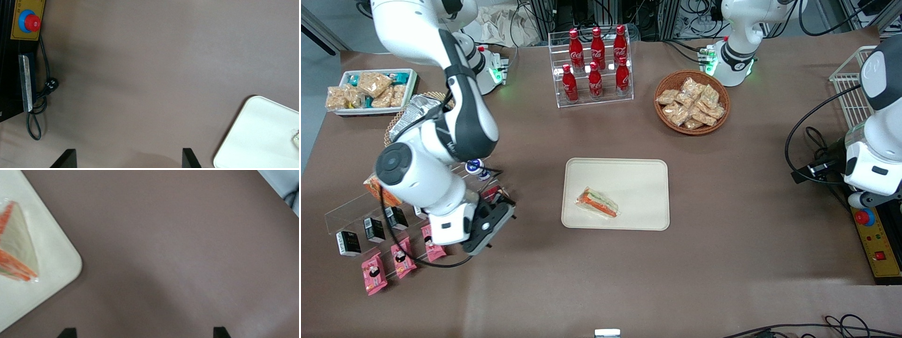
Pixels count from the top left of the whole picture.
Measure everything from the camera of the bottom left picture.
Based on the wrist camera, what up or down move of the end effector aligns it with the sandwich seen at (4, 245)? Use millimetres. Roughly is fine.

up: 32

hmm, the sandwich seen at (4, 245)... left of my hand or right?

left

What's the depth of the sandwich seen at (4, 245) in this frame? Use millimetres. Roughly is fine. Digits only.

357

